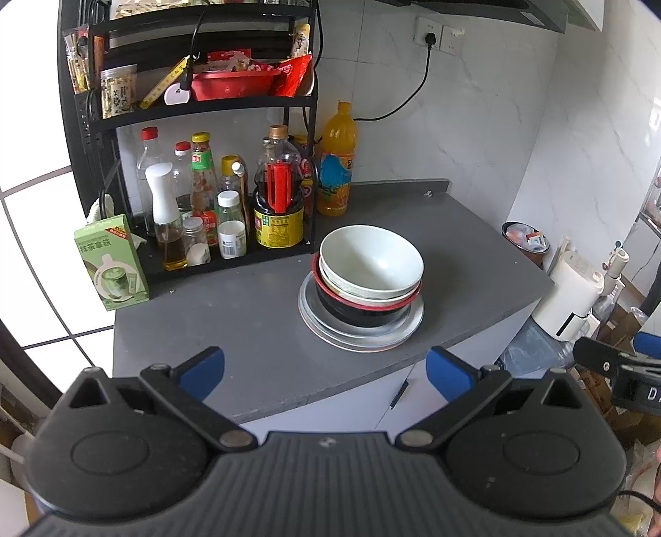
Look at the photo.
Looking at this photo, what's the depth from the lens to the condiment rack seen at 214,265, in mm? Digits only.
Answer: 566
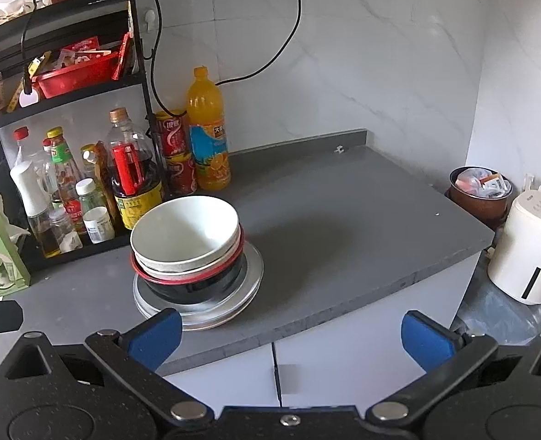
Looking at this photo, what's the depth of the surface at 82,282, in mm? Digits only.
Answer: 562
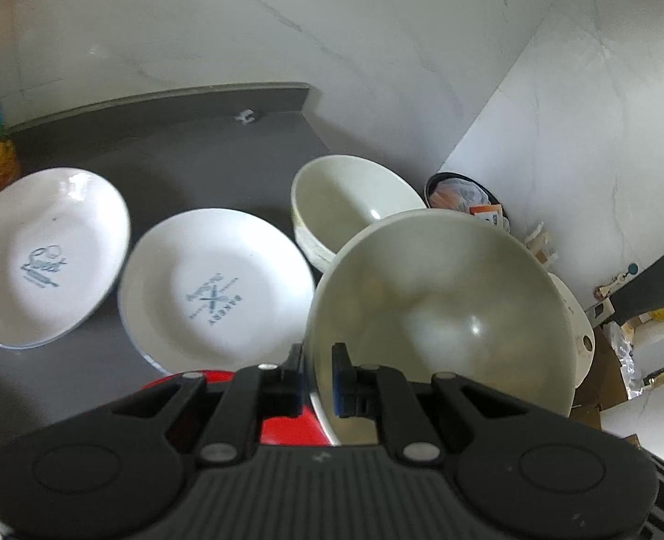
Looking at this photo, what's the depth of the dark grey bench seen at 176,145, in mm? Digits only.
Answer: 399
